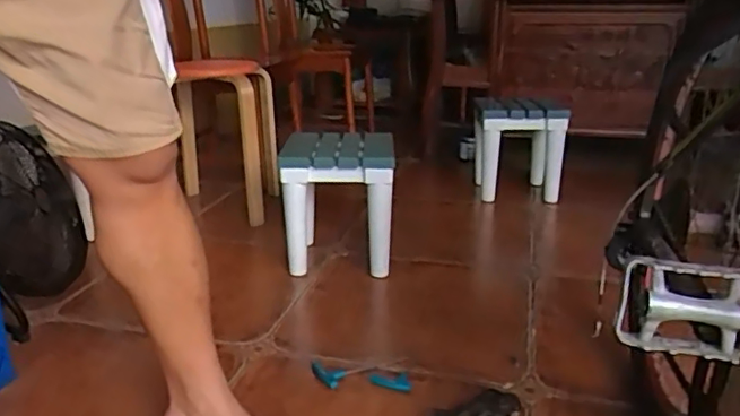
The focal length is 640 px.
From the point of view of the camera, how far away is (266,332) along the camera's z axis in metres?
1.211

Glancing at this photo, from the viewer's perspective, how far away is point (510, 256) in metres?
1.582

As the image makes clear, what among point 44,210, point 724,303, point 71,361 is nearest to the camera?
point 724,303

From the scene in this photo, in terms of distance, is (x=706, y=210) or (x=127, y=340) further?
(x=127, y=340)

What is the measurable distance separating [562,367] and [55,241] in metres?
1.038

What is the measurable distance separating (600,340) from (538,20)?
149.3cm

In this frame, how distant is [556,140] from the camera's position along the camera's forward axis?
2000mm

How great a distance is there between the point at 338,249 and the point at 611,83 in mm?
1387

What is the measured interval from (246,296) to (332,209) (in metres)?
0.515

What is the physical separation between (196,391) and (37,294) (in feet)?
1.835

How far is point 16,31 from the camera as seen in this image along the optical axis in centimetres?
54.8

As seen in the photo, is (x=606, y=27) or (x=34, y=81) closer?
(x=34, y=81)

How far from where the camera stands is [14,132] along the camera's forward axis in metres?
1.264

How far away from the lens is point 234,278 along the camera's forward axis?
1.484m

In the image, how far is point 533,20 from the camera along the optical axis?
233.6 cm

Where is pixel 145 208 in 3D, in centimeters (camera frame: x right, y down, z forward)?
(-25.3, 0.1, 70.2)

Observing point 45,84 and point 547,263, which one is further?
point 547,263

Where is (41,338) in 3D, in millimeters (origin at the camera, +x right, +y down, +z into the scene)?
(-623, 248, 1179)

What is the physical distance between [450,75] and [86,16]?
6.278ft

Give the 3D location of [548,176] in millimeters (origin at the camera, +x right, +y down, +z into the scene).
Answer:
(581, -101, 2104)

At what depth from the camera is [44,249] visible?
128.7 cm

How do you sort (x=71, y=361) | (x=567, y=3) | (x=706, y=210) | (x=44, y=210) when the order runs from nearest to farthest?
(x=706, y=210) → (x=71, y=361) → (x=44, y=210) → (x=567, y=3)

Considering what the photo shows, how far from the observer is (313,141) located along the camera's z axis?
5.003 ft
